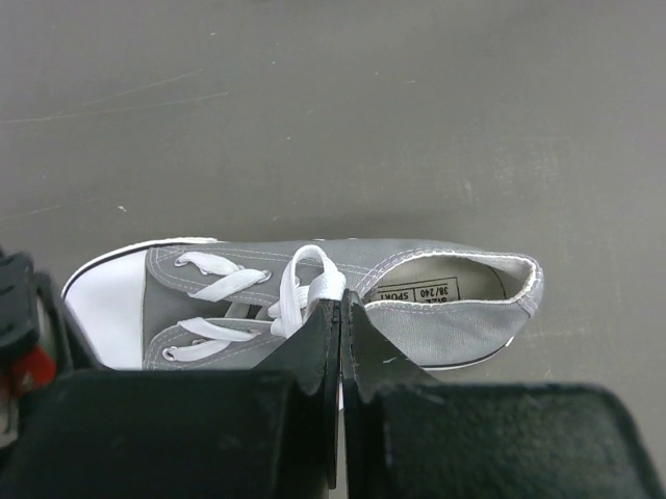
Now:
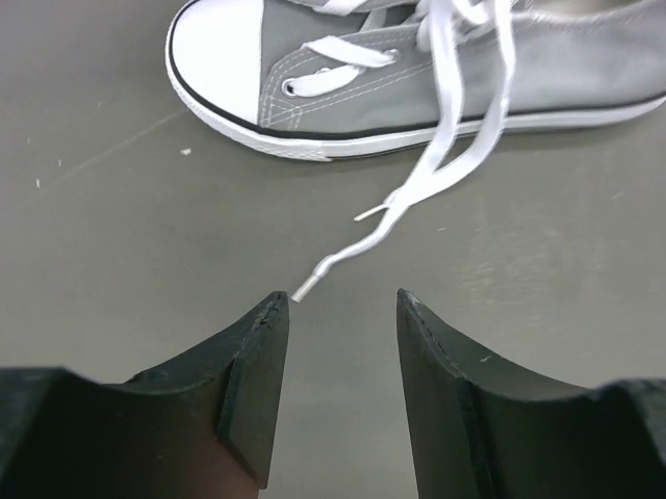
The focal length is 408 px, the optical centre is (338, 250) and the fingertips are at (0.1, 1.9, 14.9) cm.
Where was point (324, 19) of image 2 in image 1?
[196, 302]
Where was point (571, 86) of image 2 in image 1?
[414, 352]
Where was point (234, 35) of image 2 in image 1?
[118, 310]
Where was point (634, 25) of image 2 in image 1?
[451, 315]
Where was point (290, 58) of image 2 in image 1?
[168, 333]
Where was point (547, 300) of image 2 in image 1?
out of view
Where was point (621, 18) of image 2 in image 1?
[441, 309]
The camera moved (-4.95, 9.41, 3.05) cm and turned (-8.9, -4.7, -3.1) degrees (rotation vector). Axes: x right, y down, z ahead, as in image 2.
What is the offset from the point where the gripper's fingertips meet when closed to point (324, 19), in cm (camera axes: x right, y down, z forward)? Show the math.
In image 1: (196, 302)
Lens distortion: small
Corrected for the turn = (196, 302) rotated by (8.9, 4.7, 3.1) degrees = (233, 231)
Parallax in y = 231 - 19 = 212 px
Pixels from centre = 231 - 250 = -19 px
Depth = (focal length * move down - pixels from centre * move ahead) / parallax = (408 * 9.41 - (-19) * 3.05) / 212 = (3839.28 - (-57.95)) / 212 = 3897.23 / 212 = 18.4 cm
Right of the camera = (x - centre x) * depth / focal length = (324 - 338) * 18.4 / 408 = -0.6 cm
Down from the camera = (y - centre y) * depth / focal length = (19 - 250) * 18.4 / 408 = -10.4 cm
From the fingertips = (right, down, depth) - fingertips = (-0.6, -10.4, 18.4) - (0.1, 1.9, 14.9) = (-0.7, -12.3, 3.5) cm
If I closed now, would that point be between the fingertips? no
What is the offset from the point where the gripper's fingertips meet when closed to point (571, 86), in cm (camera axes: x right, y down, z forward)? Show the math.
In image 1: (414, 352)
Lens distortion: small
Corrected for the turn = (414, 352) rotated by (8.9, 4.7, 3.1) degrees = (443, 293)
Parallax in y = 293 - 86 = 207 px
Pixels from centre = 293 - 250 = 43 px
Depth = (focal length * move down - pixels from centre * move ahead) / parallax = (408 * 9.41 - 43 * 3.05) / 207 = (3839.28 - 131.15) / 207 = 3708.13 / 207 = 17.9 cm
Right of the camera ≈ 10.4 cm
Down from the camera ≈ -7.3 cm
From the fingertips = (right, down, depth) - fingertips = (10.4, -7.3, 17.9) - (0.1, 1.9, 14.9) = (10.3, -9.2, 3.0) cm
If I closed now, would that point be between the fingertips? no
